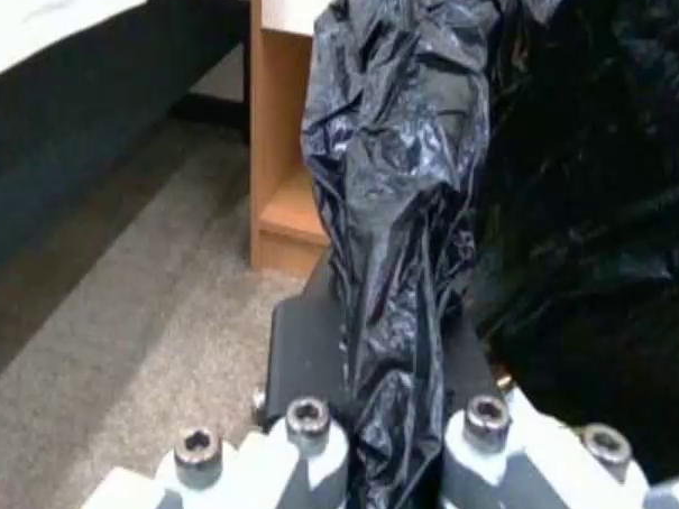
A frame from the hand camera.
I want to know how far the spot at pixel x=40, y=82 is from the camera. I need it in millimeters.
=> 468 millimeters
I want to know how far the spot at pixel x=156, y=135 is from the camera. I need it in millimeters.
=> 1122 millimeters
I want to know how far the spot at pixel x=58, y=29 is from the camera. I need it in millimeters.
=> 426 millimeters
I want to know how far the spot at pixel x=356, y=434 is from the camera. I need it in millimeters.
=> 96 millimeters
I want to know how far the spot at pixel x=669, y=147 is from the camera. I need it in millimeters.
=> 175 millimeters
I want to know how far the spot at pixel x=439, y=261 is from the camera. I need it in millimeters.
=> 108 millimeters
